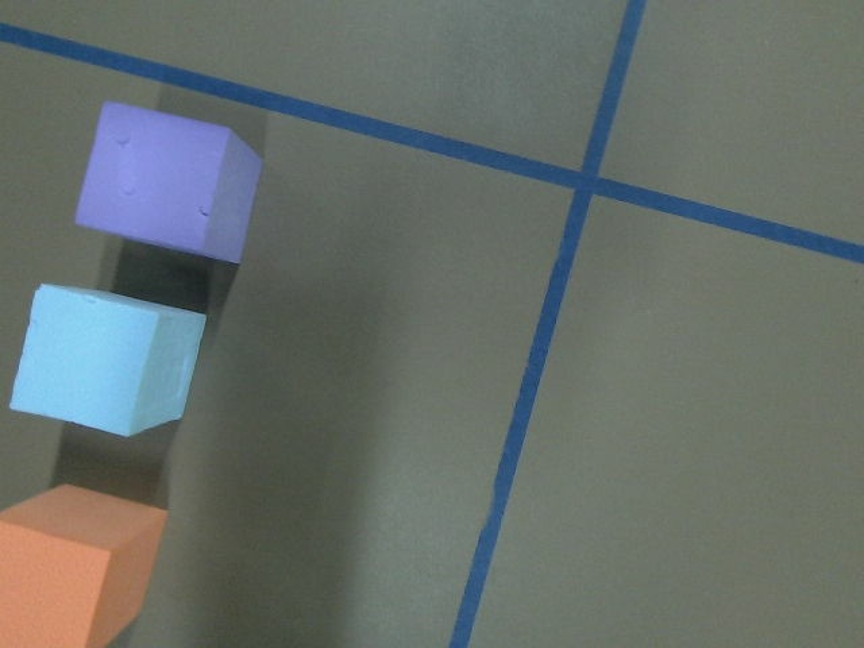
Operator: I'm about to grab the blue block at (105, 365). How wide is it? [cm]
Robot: 8.2 centimeters
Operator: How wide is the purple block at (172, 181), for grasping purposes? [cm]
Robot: 8.0 centimeters
